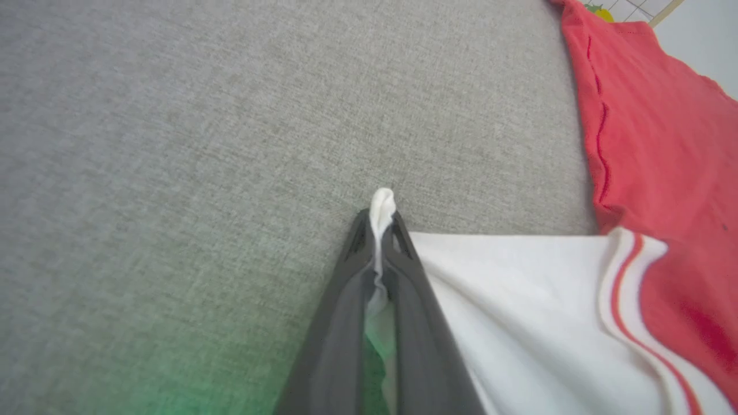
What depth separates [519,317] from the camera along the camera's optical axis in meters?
0.093

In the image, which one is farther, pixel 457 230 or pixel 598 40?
pixel 598 40

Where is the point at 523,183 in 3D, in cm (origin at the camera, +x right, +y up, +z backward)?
(6.5, 0.6, -11.7)

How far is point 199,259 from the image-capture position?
82 millimetres

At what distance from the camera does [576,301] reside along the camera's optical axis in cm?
10.3

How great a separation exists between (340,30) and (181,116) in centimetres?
7.9

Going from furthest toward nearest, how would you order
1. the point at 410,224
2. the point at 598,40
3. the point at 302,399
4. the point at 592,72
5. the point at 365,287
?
the point at 598,40 > the point at 592,72 > the point at 410,224 > the point at 365,287 > the point at 302,399

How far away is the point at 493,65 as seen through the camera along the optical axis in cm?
14.4

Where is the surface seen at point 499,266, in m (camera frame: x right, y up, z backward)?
(0.047, -0.025, -0.100)

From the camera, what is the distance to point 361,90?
11.8cm

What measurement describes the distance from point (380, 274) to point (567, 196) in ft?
0.309

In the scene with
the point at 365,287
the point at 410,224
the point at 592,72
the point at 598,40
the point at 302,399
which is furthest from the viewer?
the point at 598,40

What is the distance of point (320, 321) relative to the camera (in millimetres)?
62

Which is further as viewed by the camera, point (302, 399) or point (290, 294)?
point (290, 294)

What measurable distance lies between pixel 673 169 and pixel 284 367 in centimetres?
20.4

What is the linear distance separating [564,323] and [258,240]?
0.357 feet

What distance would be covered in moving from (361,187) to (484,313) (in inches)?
2.38

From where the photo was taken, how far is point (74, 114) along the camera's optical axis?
90 mm

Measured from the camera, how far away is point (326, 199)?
0.097 meters

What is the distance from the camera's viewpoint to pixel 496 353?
8.9 cm

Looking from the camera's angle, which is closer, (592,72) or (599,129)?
(599,129)

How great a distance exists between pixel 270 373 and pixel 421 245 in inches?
2.31

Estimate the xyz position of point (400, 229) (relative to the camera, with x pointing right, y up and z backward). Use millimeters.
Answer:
(10, -10, -89)
